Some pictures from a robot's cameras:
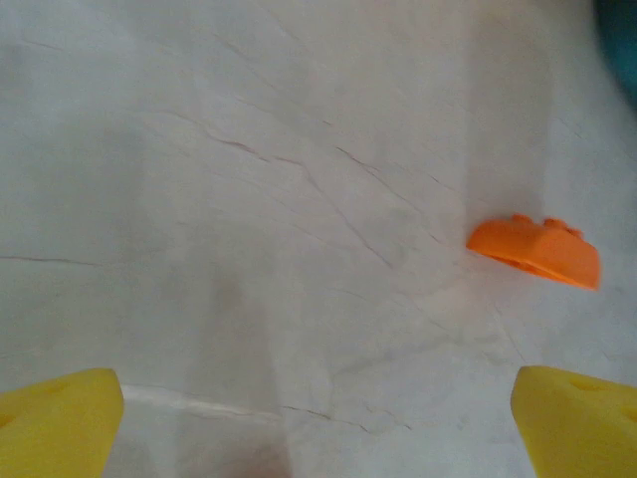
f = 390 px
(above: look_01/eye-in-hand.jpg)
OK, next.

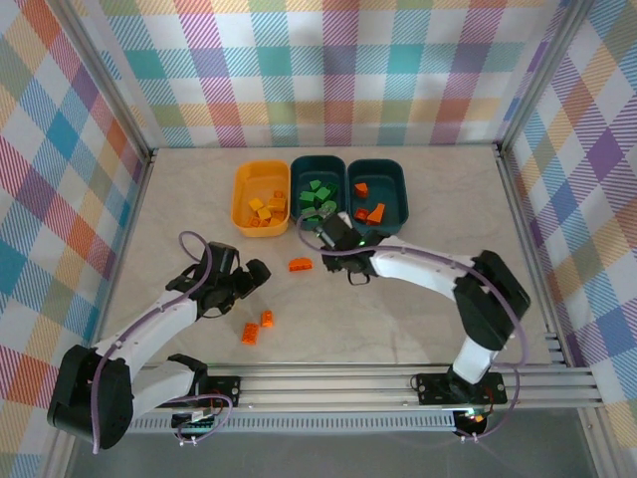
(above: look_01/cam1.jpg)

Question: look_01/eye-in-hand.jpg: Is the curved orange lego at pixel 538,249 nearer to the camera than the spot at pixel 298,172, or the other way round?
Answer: the spot at pixel 298,172

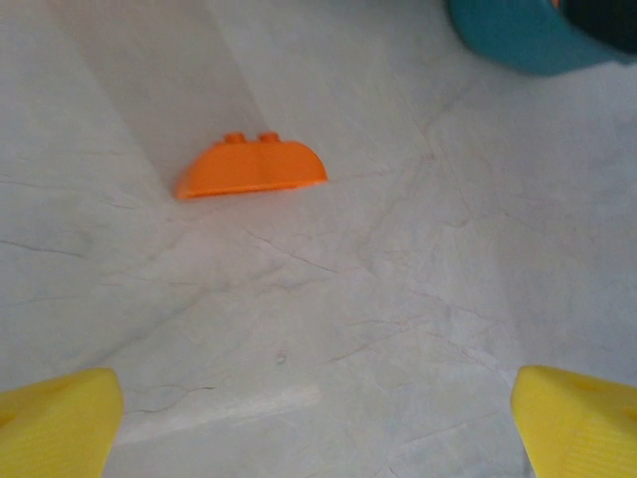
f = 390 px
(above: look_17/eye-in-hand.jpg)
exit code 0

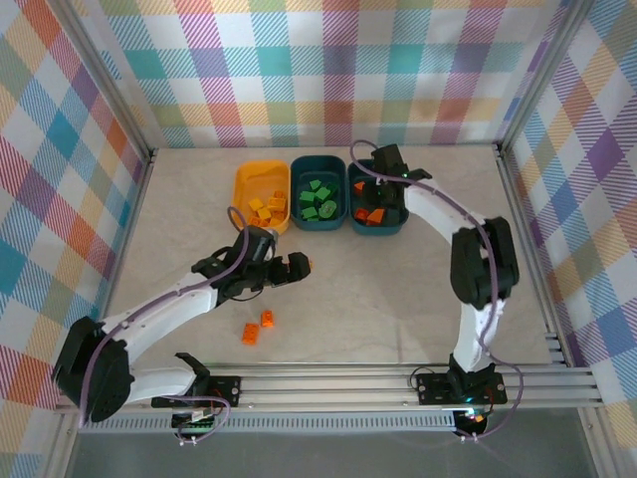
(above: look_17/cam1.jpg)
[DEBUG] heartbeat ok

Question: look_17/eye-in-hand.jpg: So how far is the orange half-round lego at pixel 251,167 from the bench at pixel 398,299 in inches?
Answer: about 5.2 inches

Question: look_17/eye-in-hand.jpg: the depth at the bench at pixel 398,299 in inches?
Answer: about 9.6 inches

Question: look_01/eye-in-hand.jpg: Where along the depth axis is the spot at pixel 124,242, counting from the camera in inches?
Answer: about 4.4 inches

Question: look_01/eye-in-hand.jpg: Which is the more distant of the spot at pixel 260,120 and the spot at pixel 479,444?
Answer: the spot at pixel 479,444

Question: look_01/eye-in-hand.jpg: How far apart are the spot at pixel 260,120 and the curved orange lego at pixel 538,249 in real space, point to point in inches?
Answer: about 4.8 inches

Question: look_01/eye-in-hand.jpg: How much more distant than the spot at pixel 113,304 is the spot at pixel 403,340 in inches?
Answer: about 2.4 inches

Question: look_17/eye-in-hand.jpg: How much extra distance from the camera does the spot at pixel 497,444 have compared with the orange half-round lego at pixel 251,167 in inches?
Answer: about 5.3 inches

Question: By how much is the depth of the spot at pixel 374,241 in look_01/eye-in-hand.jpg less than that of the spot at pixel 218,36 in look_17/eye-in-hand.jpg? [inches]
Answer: 1.1 inches

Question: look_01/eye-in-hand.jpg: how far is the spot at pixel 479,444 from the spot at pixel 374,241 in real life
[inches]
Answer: about 5.7 inches

